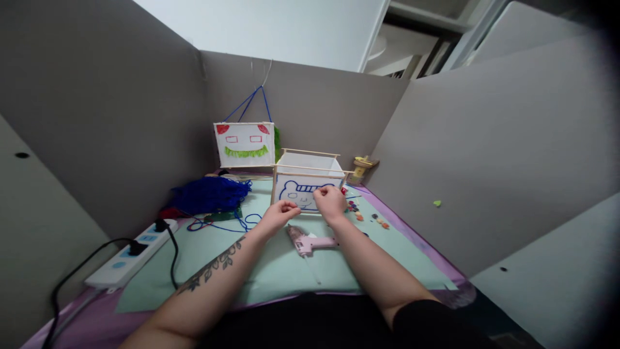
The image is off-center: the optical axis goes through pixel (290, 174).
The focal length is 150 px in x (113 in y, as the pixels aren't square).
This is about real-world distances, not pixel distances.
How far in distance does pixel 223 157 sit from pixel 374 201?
2.152ft

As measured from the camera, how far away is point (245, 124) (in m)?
0.498

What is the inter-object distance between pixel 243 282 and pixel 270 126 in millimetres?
529

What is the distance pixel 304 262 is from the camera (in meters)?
0.350

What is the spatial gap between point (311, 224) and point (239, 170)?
1.609 ft

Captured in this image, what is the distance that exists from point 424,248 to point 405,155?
0.414 meters

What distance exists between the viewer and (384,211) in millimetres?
604

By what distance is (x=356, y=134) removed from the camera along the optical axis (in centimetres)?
116.3

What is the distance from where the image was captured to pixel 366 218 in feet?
1.767

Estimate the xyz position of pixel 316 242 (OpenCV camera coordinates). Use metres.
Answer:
(0.067, 0.227, 0.385)

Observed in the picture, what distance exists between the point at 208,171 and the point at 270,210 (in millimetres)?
447

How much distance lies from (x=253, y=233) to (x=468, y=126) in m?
0.720

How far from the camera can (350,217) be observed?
0.532m

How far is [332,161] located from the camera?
23.92 inches

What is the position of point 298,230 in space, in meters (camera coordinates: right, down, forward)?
(0.022, 0.202, 0.414)

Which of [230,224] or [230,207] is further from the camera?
[230,207]

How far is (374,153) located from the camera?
740 millimetres

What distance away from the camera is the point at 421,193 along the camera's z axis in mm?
535

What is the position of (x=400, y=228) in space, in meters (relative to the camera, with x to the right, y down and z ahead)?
(0.368, 0.238, 0.508)
